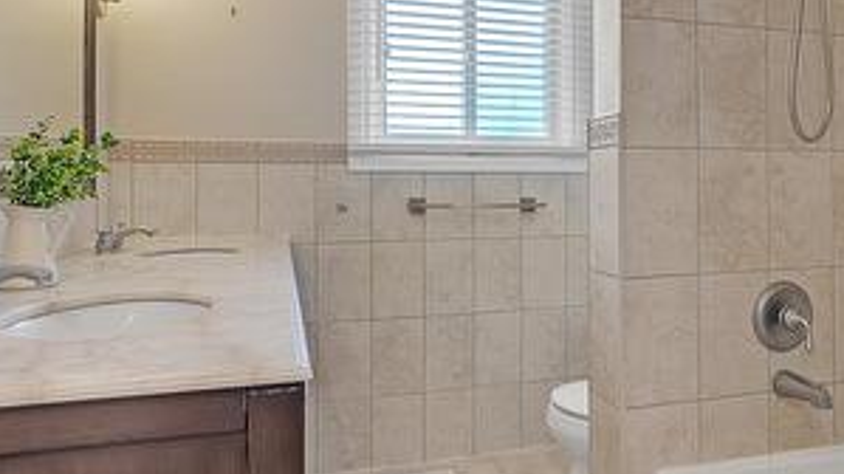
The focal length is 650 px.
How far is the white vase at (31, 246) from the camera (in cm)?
142.4
